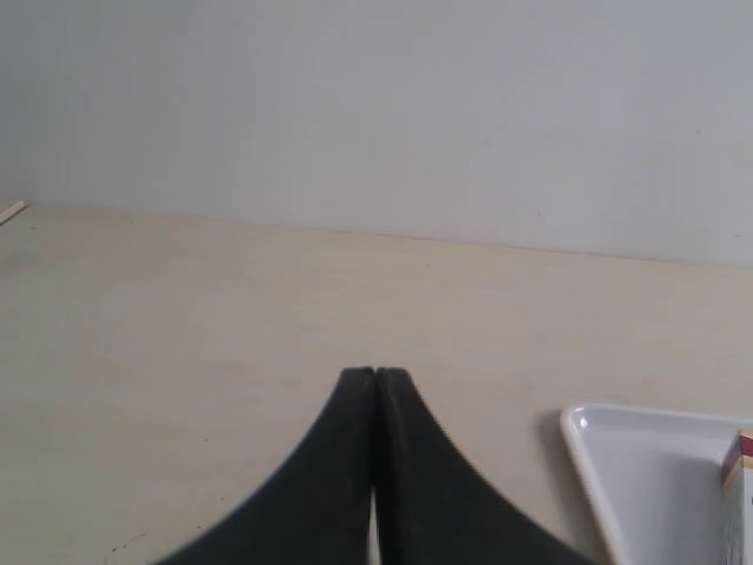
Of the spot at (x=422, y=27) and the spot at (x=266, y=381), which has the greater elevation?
the spot at (x=422, y=27)

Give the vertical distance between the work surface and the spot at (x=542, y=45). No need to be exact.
approximately 238 mm

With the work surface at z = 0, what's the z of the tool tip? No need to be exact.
approximately 209 mm

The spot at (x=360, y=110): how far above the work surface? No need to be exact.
approximately 152 mm

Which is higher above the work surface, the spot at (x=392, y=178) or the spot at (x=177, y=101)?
the spot at (x=177, y=101)

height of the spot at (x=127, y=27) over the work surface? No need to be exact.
approximately 210 mm

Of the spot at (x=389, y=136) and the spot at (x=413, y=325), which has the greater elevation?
the spot at (x=389, y=136)

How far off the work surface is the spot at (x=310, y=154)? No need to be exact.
approximately 96 mm

